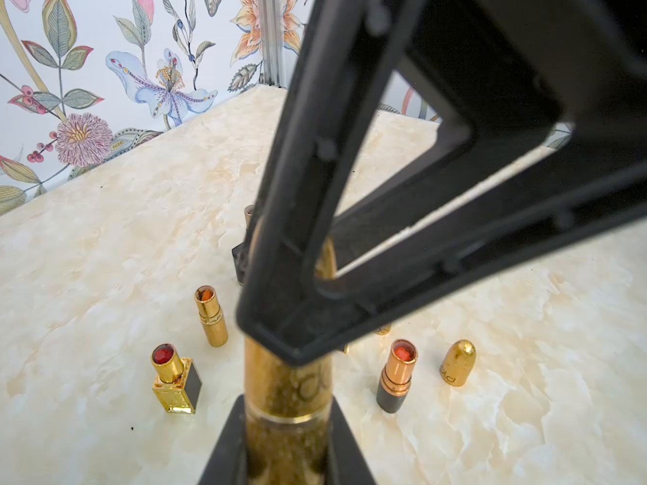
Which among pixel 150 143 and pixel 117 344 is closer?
pixel 117 344

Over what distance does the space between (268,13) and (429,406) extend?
2.572 feet

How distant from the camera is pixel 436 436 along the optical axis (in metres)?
0.249

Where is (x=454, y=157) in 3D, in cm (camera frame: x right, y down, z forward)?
(2.9, -1.8, 7.7)

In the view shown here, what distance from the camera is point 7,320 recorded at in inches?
11.43

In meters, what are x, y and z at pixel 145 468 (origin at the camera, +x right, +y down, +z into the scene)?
(-0.124, 0.146, 0.220)

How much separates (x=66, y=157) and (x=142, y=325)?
0.361m

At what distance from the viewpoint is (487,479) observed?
0.234 metres

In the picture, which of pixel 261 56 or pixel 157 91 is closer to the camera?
pixel 157 91

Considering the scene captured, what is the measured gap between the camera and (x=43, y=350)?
0.272m

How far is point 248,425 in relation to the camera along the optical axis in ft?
0.247

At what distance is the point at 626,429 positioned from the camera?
0.860 feet

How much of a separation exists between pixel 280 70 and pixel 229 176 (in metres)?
0.446

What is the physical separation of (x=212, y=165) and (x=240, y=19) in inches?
15.15

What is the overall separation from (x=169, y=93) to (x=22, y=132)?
0.253 m

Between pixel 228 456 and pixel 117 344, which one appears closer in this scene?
pixel 228 456

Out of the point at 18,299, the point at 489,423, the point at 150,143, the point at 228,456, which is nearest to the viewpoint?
the point at 228,456

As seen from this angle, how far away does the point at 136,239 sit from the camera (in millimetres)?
376

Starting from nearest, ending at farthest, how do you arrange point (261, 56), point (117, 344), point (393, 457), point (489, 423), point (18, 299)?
point (393, 457) < point (489, 423) < point (117, 344) < point (18, 299) < point (261, 56)

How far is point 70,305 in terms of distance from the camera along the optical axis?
1.004ft

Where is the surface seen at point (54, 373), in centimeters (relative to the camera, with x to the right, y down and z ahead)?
(-23.1, 10.5, 26.0)

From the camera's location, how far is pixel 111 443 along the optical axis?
229 mm

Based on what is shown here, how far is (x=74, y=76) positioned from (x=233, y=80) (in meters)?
0.342
